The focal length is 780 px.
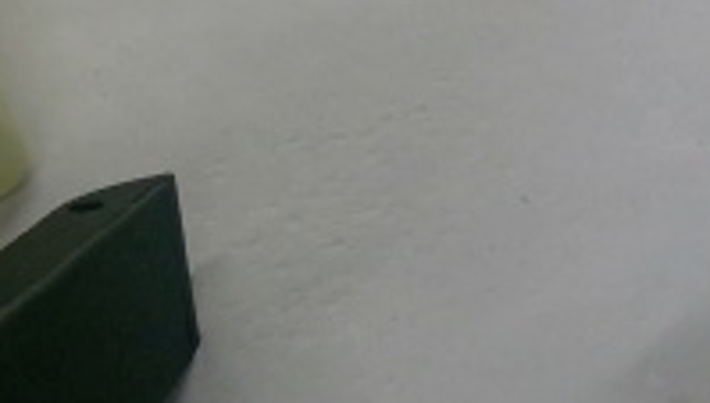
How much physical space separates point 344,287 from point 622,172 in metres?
0.042

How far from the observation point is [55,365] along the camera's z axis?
0.232 ft

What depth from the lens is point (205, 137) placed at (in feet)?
0.379

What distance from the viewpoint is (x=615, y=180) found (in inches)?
4.10

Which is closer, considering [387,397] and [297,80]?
[387,397]

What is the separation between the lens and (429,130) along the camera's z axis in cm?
11.1

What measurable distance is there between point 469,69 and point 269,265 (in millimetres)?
41

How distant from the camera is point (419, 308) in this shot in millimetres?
99

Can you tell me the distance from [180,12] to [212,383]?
5.9 centimetres

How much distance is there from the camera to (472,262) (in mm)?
101

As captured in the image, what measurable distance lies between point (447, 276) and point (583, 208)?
0.021m

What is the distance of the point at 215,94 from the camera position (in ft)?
0.390

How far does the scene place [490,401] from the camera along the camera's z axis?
92 millimetres

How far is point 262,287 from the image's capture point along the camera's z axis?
10.4cm

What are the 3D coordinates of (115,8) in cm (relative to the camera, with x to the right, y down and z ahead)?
(-3.6, -3.0, 12.9)

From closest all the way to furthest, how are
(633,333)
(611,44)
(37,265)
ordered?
(37,265), (633,333), (611,44)

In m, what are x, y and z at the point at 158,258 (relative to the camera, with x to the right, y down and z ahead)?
(-0.020, 0.006, 0.087)

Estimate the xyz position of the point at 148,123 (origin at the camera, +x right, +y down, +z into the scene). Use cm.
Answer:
(-2.9, -1.1, 11.8)

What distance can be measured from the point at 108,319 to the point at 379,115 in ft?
0.165

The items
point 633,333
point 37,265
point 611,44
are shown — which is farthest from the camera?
point 611,44

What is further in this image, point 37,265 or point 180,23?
point 180,23

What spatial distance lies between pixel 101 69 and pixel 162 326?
5.1 cm
